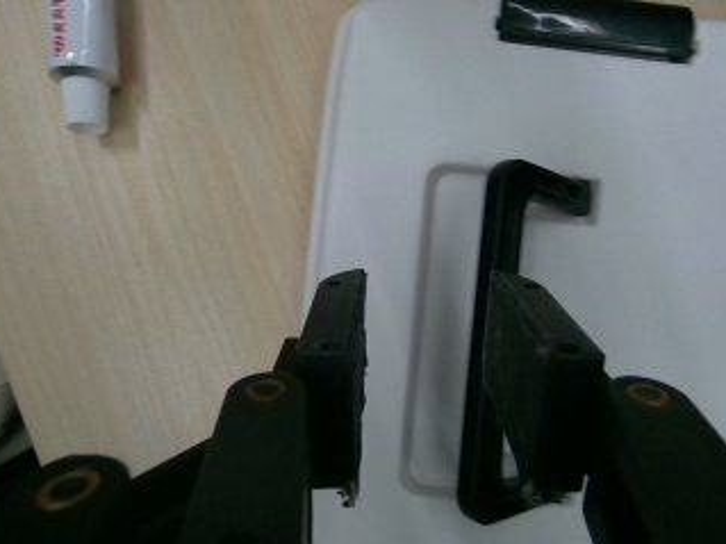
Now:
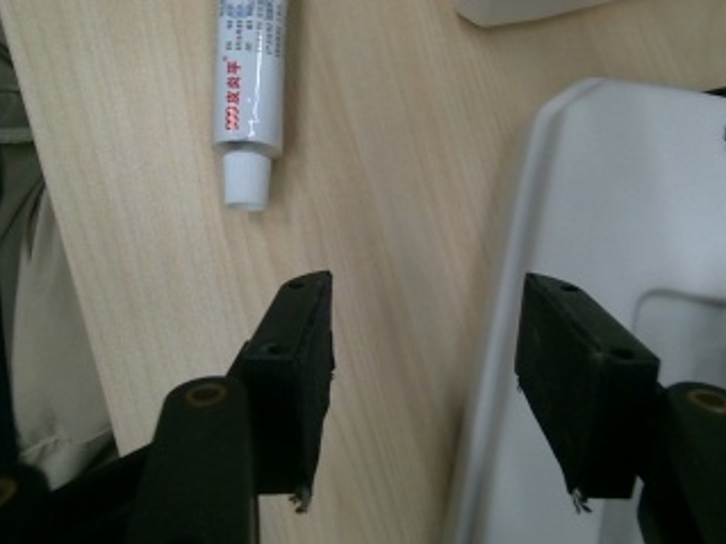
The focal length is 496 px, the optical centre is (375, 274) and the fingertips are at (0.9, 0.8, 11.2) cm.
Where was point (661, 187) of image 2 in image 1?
[442, 76]
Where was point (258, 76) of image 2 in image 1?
[85, 8]
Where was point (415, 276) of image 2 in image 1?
[254, 183]
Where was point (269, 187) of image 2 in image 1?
[110, 111]
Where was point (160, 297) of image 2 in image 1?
[27, 224]
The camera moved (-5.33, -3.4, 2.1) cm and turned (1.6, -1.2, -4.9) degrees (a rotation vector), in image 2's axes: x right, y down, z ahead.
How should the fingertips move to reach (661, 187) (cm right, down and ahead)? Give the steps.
In image 1: (442, 76)
Lens distortion: small
Without the rotation = (442, 76) rotated by (-1.6, 1.2, 4.9) degrees = (468, 98)
Disparity in x = 468 - 661 = -193 px
Pixels from centre = 468 - 375 = 93 px
Depth = (focal length · move right - pixels from centre · move ahead) / disparity = (496 · (-5.33) - 93 · 2.1) / (-193) = (-2643.68 - 195.3) / (-193) = -2838.98 / (-193) = 14.7 cm
Right of the camera = (x - centre x) · depth / focal length = (661 - 375) · 14.7 / 496 = 8.5 cm
Down from the camera = (y - centre y) · depth / focal length = (187 - 274) · 14.7 / 496 = -2.6 cm
Offset = (right, down, depth) - fingertips = (8.5, -2.6, 14.7) - (0.9, 0.8, 11.2) = (7.6, -3.4, 3.5) cm
Would closing now pinch that exact spot? no
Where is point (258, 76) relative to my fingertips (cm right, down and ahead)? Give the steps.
In image 1: (85, 8)
Lens distortion: small
Without the rotation = (85, 8) rotated by (-1.6, 1.2, 4.9) degrees = (125, 6)
Disparity in x = 125 - 258 = -133 px
Pixels from centre = 125 - 375 = -250 px
Depth = (focal length · move right - pixels from centre · move ahead) / disparity = (496 · (-5.33) - (-250) · 2.1) / (-133) = (-2643.68 - (-525)) / (-133) = -2118.68 / (-133) = 15.9 cm
Right of the camera = (x - centre x) · depth / focal length = (258 - 375) · 15.9 / 496 = -3.8 cm
Down from the camera = (y - centre y) · depth / focal length = (76 - 274) · 15.9 / 496 = -6.3 cm
Offset = (right, down, depth) - fingertips = (-3.8, -6.3, 15.9) - (0.9, 0.8, 11.2) = (-4.7, -7.1, 4.7) cm
Would closing now pinch that exact spot? no
